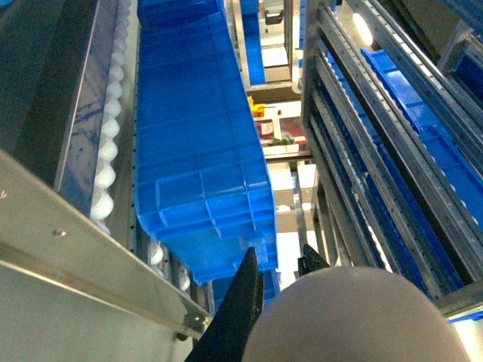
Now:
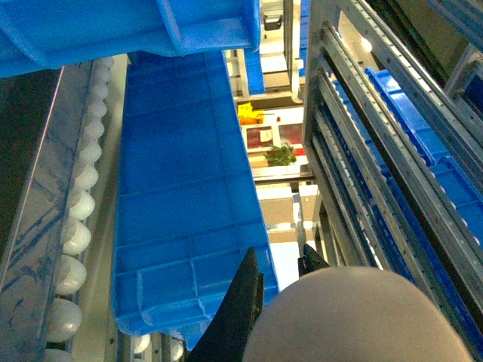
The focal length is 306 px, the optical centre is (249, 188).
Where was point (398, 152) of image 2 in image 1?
[385, 115]
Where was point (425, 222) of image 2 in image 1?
[409, 178]
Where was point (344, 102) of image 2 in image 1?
[339, 80]
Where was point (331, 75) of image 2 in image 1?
[327, 55]
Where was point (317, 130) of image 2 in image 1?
[314, 110]
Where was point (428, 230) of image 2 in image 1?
[412, 185]
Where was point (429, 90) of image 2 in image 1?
[409, 51]
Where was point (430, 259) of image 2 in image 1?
[415, 213]
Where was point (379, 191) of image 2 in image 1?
[371, 158]
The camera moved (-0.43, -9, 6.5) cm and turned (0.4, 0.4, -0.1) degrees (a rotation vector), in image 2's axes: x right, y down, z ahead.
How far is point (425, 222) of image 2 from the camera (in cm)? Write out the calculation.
In image 1: (409, 178)
Lens distortion: small
With the camera's turn undone = (409, 178) rotated by (-0.4, -0.4, 0.1) degrees = (406, 180)
Shift in y = 180 - 222 = -42 px
Pixels from centre = 180 - 188 = -8 px
Depth = (focal length * move down - pixels from centre * move ahead) / shift = (306 * (-9) - (-8) * 6.5) / (-42) = (-2754 - (-52)) / (-42) = -2702 / (-42) = 64.3 cm
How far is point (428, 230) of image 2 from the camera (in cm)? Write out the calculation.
In image 1: (412, 185)
Lens distortion: small
With the camera's turn undone = (412, 185) rotated by (-0.4, -0.4, 0.1) degrees = (409, 187)
Shift in y = 187 - 230 = -43 px
Pixels from centre = 187 - 188 = -1 px
Depth = (focal length * move down - pixels from centre * move ahead) / shift = (306 * (-9) - (-1) * 6.5) / (-43) = (-2754 - (-6.5)) / (-43) = -2747.5 / (-43) = 63.9 cm
